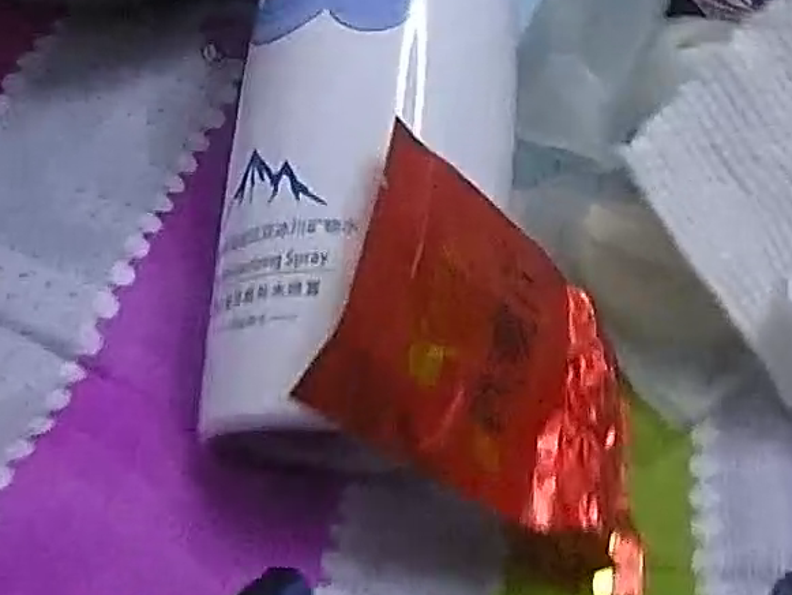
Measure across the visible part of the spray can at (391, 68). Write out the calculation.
Real span ≈ 5.9 cm
Edges: (251, 44), (515, 89)
Span in the image = √((515 - 251)² + (89 - 44)²) = 268 px
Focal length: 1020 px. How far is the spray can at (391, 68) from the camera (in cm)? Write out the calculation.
Depth = focal length × real span / span in the image = 1020 × 5.9 / 268 = 22.5 cm
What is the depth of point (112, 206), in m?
0.234
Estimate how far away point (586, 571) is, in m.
0.220
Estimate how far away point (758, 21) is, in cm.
24.4
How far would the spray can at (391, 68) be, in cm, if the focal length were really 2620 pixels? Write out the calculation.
Depth = focal length × real span / span in the image = 2620 × 5.9 / 268 = 57.7 cm
